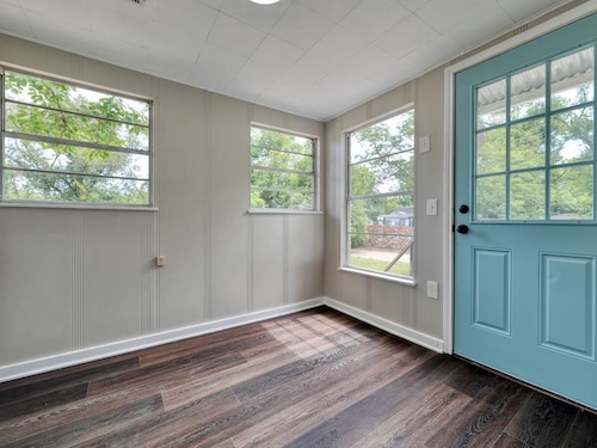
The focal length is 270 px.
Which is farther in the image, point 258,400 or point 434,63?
point 434,63

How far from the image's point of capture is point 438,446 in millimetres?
1257

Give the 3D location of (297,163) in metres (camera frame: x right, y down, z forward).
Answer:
(0.00, -0.72, 3.15)

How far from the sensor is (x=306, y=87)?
2473mm

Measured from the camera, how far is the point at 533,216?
1.64 meters

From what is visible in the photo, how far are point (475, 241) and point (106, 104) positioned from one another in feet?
9.79

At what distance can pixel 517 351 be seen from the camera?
1720 millimetres

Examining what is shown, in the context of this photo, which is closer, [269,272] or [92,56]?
[92,56]

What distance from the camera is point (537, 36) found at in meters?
1.60

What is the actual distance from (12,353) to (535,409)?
10.6 ft

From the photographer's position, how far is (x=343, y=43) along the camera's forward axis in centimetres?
185

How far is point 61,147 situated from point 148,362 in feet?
5.55

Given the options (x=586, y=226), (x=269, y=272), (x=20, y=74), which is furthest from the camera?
(x=269, y=272)

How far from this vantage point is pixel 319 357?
2.07 metres

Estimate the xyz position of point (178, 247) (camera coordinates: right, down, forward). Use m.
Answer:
(-1.05, 0.21, 2.37)

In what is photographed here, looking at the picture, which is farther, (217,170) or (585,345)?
(217,170)

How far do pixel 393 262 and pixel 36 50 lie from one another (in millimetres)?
3213

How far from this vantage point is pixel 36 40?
6.05 feet

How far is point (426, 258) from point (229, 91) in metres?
2.32

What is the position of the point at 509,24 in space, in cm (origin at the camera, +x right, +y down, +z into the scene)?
(133, -126, 167)

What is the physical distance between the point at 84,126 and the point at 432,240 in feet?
9.34

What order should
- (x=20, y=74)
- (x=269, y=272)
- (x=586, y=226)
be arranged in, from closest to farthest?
(x=586, y=226) < (x=20, y=74) < (x=269, y=272)

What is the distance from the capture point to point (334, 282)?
3.18 m
